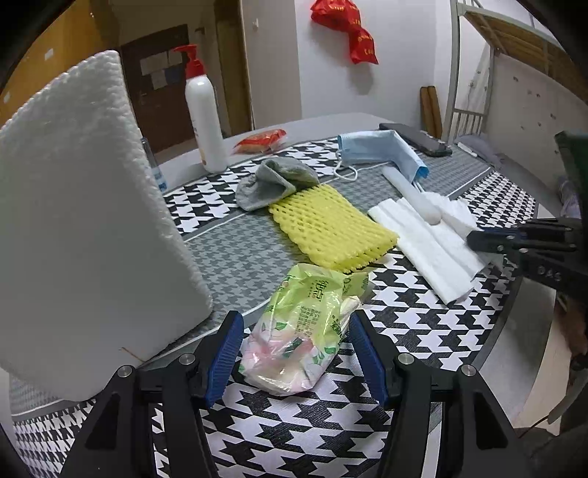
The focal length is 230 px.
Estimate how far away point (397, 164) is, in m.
0.28
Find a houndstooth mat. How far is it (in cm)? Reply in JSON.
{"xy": [294, 434], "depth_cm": 9.3}
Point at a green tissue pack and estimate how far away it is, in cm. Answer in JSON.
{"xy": [304, 328], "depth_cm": 10.3}
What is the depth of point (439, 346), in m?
0.12
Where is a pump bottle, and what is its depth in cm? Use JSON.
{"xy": [203, 109], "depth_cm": 22.3}
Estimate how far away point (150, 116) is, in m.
2.41
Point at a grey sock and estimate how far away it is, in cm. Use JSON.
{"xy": [272, 182], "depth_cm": 20.8}
